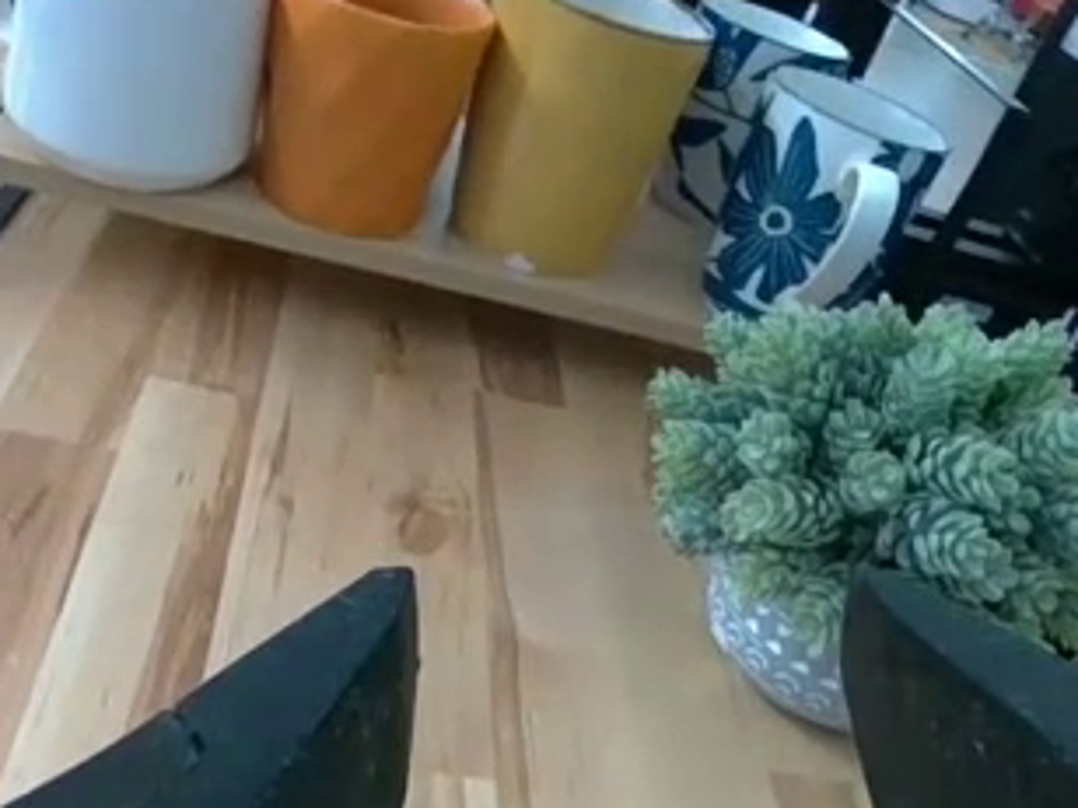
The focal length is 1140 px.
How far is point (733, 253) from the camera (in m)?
0.53
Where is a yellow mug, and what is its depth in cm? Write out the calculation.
Location: (600, 43)
Edges: (478, 88), (661, 158)
Apparent size = √((661 − 478)² + (158 − 88)²) = 196 px
Physical size ≈ 8.3 cm
Distance = focal length × physical size ÷ apparent size = 1140 × 8.3 ÷ 196 = 48.3 cm
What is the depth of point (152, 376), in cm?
44.2
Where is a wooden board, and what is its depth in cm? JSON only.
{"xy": [642, 299], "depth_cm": 52.8}
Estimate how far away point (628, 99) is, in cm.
45.4
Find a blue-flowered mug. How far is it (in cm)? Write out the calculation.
Location: (841, 155)
Edges: (734, 173), (897, 245)
Apparent size = √((897 − 734)² + (245 − 173)²) = 178 px
Physical size ≈ 7.9 cm
Distance = focal length × physical size ÷ apparent size = 1140 × 7.9 ÷ 178 = 50.6 cm
